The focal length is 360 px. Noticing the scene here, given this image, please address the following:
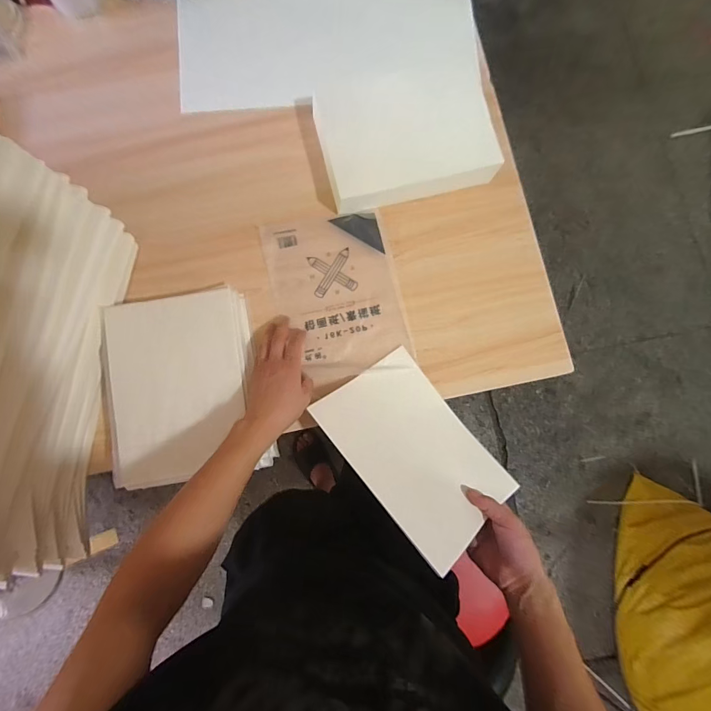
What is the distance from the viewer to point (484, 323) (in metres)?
0.600

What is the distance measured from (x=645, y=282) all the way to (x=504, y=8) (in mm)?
1295

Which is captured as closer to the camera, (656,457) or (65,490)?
(65,490)

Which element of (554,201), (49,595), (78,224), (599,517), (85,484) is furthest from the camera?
(554,201)

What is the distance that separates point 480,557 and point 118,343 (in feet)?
1.919

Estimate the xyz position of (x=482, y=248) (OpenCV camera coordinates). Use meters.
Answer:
(0.205, -0.176, 0.616)

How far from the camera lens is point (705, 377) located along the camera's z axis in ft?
4.856

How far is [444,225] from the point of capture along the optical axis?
614mm

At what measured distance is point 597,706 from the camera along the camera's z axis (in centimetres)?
37.6

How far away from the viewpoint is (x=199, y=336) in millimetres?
513

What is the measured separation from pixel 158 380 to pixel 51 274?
7.27 inches

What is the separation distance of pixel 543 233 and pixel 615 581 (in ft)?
4.313

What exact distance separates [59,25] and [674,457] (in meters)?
2.136

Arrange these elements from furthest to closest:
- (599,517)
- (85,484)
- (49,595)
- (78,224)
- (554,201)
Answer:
(554,201) > (599,517) > (49,595) > (85,484) > (78,224)

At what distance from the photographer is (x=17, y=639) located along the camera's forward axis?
3.600 ft

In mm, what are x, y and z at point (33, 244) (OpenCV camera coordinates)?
(-385, -132, 399)

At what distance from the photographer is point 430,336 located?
0.588 m

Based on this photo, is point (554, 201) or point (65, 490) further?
point (554, 201)

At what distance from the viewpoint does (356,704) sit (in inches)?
10.12

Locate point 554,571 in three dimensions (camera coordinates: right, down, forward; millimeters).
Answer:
(729, 809, 1400)

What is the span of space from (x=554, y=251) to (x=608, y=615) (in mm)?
1338

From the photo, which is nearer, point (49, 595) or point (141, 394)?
point (141, 394)

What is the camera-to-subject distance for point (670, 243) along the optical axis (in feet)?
5.136
